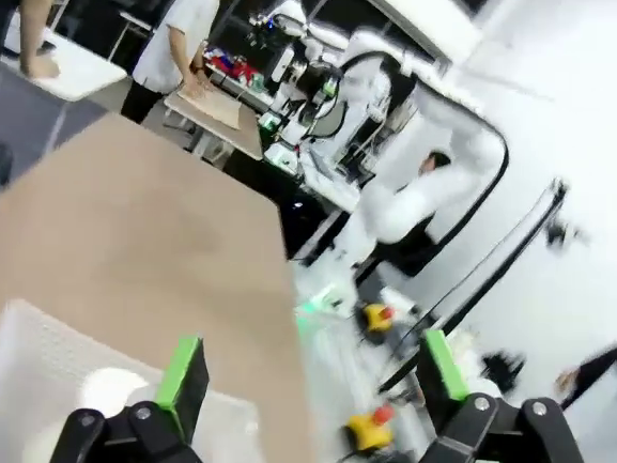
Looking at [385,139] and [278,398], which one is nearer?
[278,398]

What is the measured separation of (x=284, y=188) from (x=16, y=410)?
194.8 cm

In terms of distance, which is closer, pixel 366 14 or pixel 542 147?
pixel 542 147

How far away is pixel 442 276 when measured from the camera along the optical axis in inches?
131.38

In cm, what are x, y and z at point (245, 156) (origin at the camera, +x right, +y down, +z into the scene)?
(-36.0, -42.6, 215.9)

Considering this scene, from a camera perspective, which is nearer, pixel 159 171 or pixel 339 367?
pixel 159 171

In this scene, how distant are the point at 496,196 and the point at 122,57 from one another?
452.7cm

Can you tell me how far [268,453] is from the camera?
449mm

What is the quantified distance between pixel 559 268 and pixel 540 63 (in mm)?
2316

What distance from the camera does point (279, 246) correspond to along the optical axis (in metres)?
0.987

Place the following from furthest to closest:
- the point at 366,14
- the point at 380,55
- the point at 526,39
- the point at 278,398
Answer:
the point at 366,14, the point at 526,39, the point at 380,55, the point at 278,398

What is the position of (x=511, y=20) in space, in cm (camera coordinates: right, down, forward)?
(257.0, -268.7, 392.8)

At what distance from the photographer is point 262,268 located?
0.840 metres

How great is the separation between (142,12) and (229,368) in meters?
4.657

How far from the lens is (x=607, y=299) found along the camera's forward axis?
198.7cm

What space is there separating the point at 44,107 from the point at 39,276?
272.5 cm

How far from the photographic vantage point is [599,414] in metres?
1.278

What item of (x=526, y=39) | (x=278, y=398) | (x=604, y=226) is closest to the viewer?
(x=278, y=398)

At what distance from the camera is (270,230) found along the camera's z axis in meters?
1.036

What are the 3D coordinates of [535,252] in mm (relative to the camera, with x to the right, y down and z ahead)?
(1739, 162, 2620)

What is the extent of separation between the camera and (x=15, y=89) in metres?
2.250

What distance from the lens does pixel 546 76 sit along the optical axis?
3168mm

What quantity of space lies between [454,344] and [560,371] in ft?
4.831
